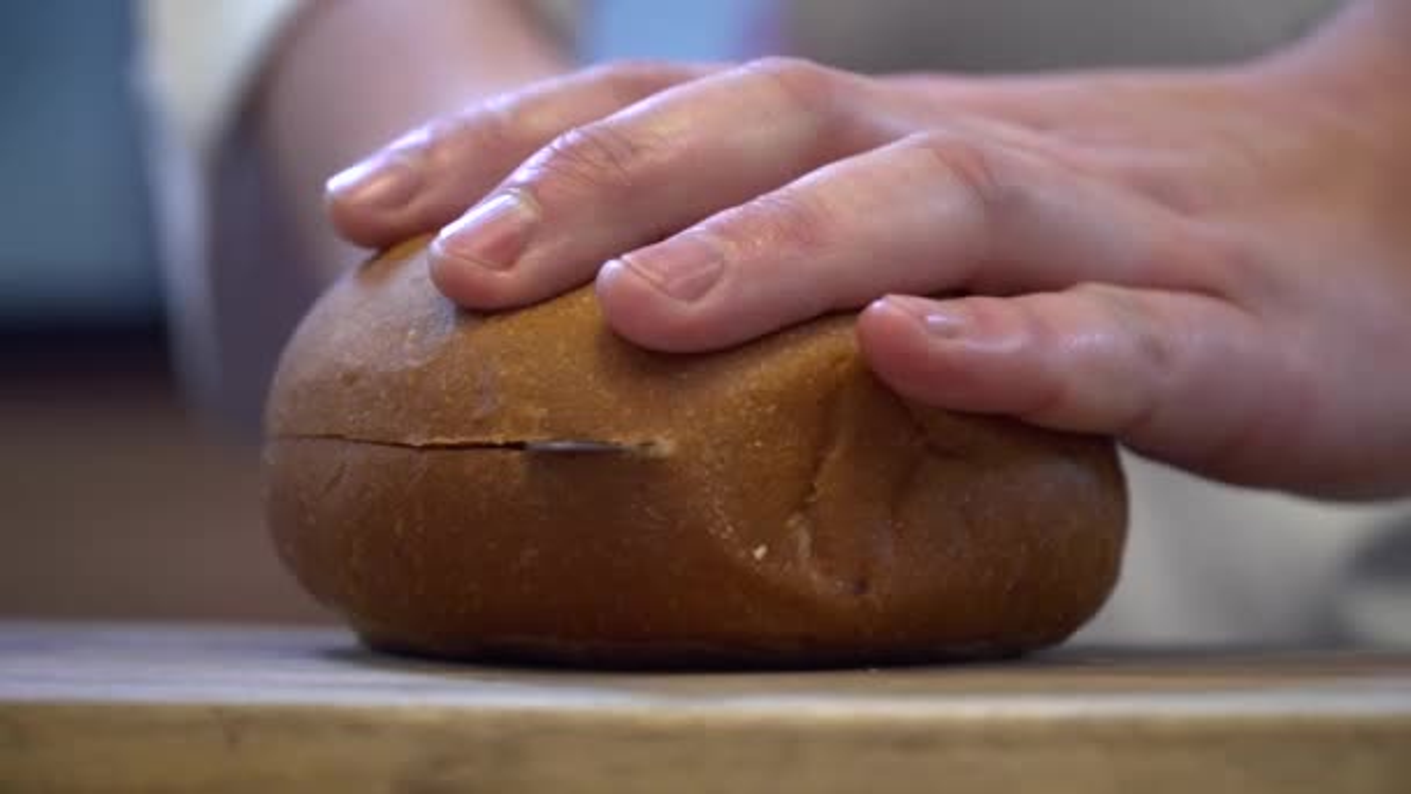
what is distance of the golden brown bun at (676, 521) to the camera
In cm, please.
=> I'd estimate 38.3 cm.
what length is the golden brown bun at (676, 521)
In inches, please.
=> I'd guess 4.3 in.
